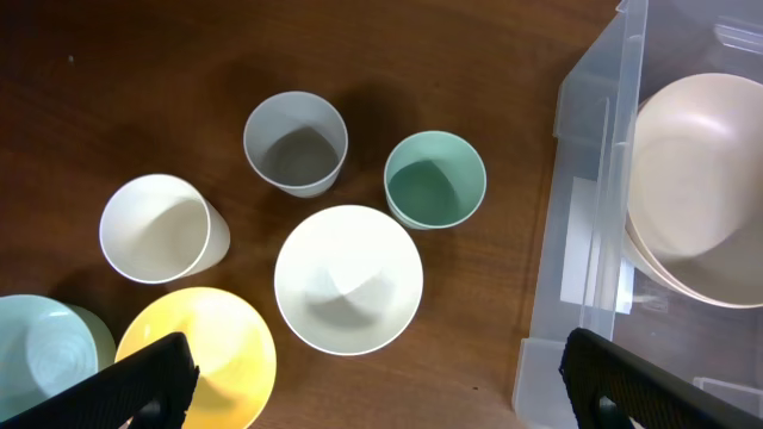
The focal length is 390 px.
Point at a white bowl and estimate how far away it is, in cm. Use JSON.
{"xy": [348, 277], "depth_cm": 35.8}
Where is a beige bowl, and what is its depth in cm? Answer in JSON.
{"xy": [698, 192], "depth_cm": 39.3}
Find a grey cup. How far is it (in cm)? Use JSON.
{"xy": [296, 143], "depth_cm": 36.6}
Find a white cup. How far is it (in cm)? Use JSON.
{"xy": [156, 227], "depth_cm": 33.3}
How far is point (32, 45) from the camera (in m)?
0.377
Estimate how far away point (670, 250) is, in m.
0.380
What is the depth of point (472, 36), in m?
0.414
